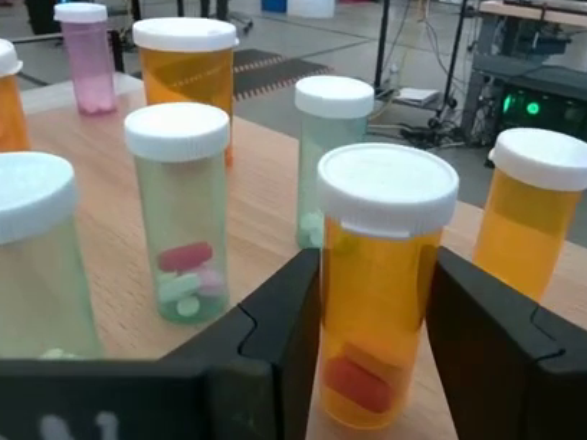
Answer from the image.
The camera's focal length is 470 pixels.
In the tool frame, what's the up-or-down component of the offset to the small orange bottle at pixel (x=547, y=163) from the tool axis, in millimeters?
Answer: 18 millimetres up
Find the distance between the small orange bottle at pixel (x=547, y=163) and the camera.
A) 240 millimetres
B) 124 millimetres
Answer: B
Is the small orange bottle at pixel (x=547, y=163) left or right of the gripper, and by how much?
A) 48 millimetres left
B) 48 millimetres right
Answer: B
